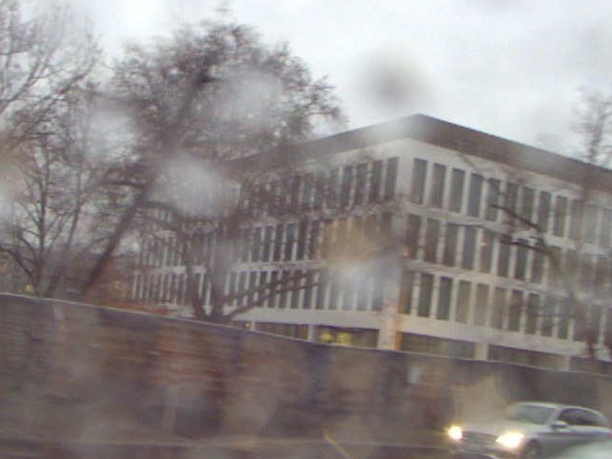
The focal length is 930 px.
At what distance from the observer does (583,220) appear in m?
36.4

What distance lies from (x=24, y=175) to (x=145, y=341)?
3835 centimetres

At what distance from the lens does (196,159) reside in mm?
21231

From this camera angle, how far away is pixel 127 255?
23603 mm

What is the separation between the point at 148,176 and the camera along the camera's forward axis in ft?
70.3

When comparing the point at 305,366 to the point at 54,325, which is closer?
the point at 54,325

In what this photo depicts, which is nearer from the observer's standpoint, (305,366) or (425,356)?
(305,366)

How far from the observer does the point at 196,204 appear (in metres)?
22.0

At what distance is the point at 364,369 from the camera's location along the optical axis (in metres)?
25.0

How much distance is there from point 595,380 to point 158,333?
16553mm

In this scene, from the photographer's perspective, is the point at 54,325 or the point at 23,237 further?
the point at 23,237

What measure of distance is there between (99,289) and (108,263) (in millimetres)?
980

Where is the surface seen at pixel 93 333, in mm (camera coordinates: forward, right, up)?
(20374, -4769, -2224)

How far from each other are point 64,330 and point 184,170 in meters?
4.69

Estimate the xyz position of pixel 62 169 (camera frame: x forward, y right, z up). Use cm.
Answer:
(2259, -597, 139)

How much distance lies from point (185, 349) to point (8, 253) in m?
38.3

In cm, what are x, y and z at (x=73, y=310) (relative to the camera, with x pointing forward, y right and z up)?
(2016, -517, -170)

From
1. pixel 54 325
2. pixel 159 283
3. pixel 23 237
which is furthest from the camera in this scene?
pixel 23 237

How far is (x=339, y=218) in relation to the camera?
61746mm

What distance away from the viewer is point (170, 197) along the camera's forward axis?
2275 centimetres

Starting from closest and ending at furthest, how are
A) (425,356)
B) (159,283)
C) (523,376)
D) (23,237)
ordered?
(159,283) < (425,356) < (523,376) < (23,237)

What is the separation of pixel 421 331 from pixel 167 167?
48.2m

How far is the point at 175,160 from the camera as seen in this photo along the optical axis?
24.1 metres
